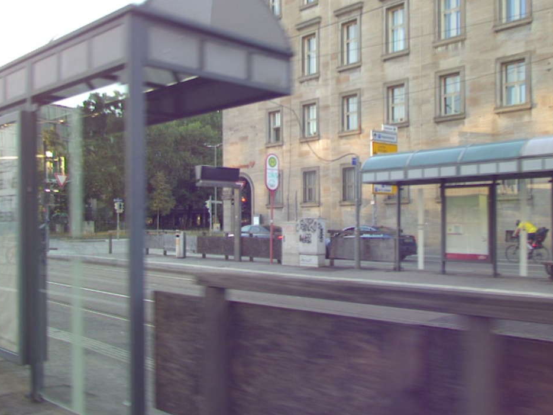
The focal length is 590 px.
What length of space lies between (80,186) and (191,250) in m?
19.4

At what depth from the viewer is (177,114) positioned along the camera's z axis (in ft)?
17.3

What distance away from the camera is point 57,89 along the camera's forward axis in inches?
167

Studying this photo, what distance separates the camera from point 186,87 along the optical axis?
5.31 meters

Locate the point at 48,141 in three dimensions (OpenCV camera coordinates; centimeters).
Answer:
(-170, -48, 441)

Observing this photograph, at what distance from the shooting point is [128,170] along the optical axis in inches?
134

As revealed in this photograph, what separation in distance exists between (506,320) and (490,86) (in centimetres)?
2189

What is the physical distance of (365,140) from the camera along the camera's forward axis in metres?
30.2

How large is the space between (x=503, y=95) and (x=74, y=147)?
27.6 meters

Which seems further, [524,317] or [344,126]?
[344,126]

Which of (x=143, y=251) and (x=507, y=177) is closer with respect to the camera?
(x=143, y=251)

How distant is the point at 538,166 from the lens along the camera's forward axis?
1161 centimetres

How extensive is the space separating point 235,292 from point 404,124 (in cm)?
2132

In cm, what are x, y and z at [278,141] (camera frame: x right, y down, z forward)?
(15, -444, 4082)

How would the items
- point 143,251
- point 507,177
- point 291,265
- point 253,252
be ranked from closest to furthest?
1. point 143,251
2. point 507,177
3. point 291,265
4. point 253,252

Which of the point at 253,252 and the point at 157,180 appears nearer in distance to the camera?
the point at 157,180

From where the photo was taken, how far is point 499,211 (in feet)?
45.2

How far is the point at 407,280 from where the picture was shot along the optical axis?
45.4ft

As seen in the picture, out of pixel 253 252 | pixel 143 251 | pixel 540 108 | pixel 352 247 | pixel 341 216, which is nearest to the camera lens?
pixel 143 251

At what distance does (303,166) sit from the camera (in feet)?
125

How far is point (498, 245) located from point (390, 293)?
3547 millimetres

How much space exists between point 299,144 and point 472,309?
28564 millimetres

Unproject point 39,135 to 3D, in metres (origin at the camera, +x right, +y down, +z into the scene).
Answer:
(-1.76, -0.52, 4.40)
